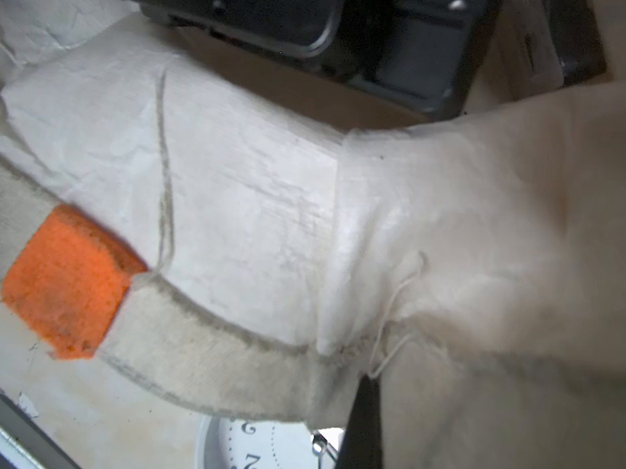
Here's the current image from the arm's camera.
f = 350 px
camera-to-point x=187, y=179 distance (cm): 9.9
point x=376, y=419 range from camera (cm): 8.0
point x=99, y=186 camera distance (cm): 11.0
point x=176, y=62 z-depth (cm): 9.8
Euclidean point x=58, y=383–point x=99, y=186 (cm): 15.9
Euclidean point x=176, y=62–point x=259, y=158 (cm): 3.5
